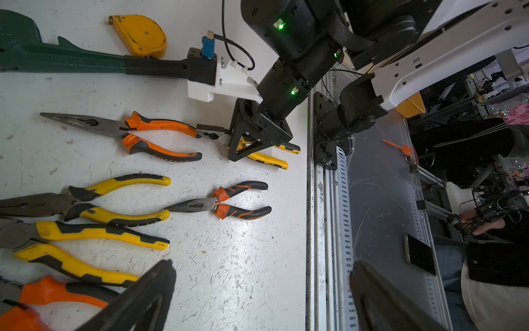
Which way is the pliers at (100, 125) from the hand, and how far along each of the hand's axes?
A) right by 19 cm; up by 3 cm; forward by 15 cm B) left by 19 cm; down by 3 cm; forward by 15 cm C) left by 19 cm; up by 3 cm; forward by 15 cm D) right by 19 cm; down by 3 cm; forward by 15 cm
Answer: C
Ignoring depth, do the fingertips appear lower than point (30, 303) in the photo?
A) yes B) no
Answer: B
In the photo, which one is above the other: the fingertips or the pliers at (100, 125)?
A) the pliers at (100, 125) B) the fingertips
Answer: A
